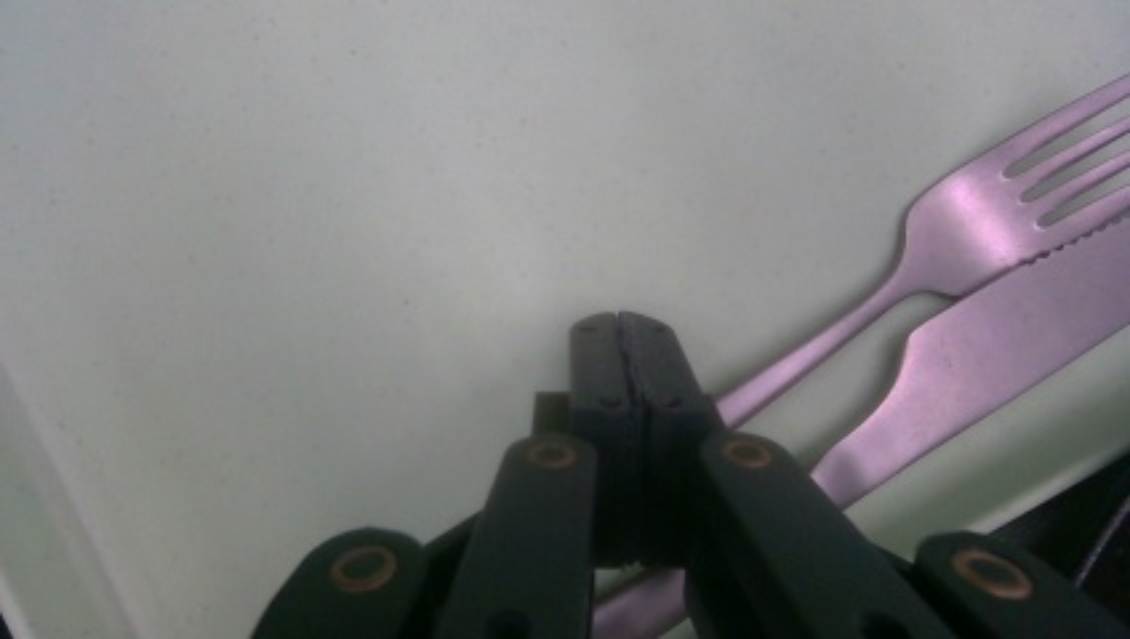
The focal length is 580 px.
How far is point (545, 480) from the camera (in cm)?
6.5
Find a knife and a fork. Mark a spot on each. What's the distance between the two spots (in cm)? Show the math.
Knife: pixel (1040, 315), depth ≈ 11.2 cm
Fork: pixel (979, 227), depth ≈ 11.5 cm
Offset in the image plane ≈ 2.0 cm
Depth offset = 11.5 - 11.2 = 0.3 cm
Distance = sqrt(offset in the image plane^2 + depth offset^2) = sqrt(2.0^2 + 0.3^2) = 2.0 cm
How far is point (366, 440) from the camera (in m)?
0.114
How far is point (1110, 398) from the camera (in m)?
0.113
